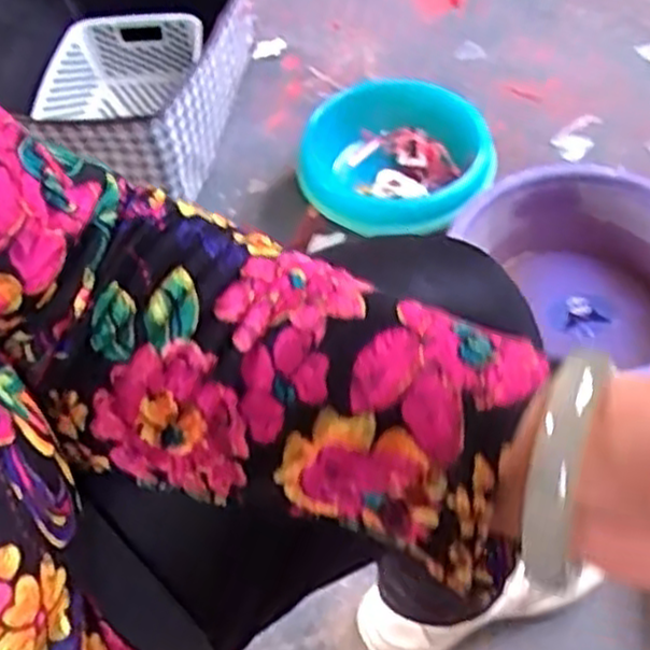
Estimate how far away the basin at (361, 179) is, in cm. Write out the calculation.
Edge pixels: (296, 156), (497, 156)
True span ≈ 24.6 cm
Span in the image = 497 - 296 = 201 px
Focal length ≈ 810 px
Depth = focal length × true span / span in the image = 810 × 24.6 / 201 = 99.1 cm
